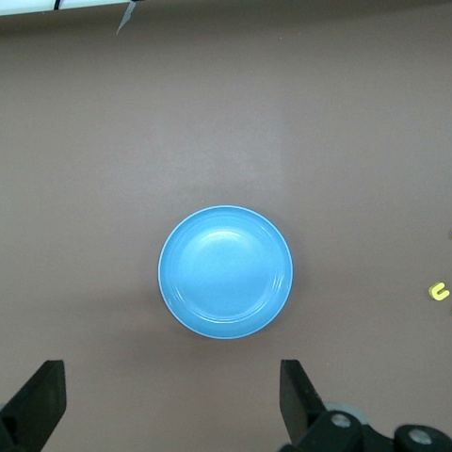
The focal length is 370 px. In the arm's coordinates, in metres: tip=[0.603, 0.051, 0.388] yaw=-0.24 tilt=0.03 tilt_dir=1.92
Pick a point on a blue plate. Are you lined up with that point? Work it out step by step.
Blue plate: pixel (226, 272)
Where the gripper would land: (195, 255)
Offset right in the picture ≈ 0.047 m
Offset up in the picture ≈ -0.027 m
Picture right, in the arm's axes = (cos(yaw), sin(yaw)) = (cos(-0.24), sin(-0.24)) = (0.971, -0.238)
Picture up, in the arm's axes = (-sin(yaw), cos(yaw)) = (0.238, 0.971)
Move = offset right × picture right + offset up × picture up = 0.047 × (0.971, -0.238) + (-0.027) × (0.238, 0.971) = (0.039, -0.037) m
New position = tip + move = (0.603, 0.051) + (0.039, -0.037) = (0.642, 0.014) m
Distance to move = √(0.039² + (-0.037)²) = 0.054 m
Lined up (within 0.02 m)? 0.054 ≥ 0.02, so no
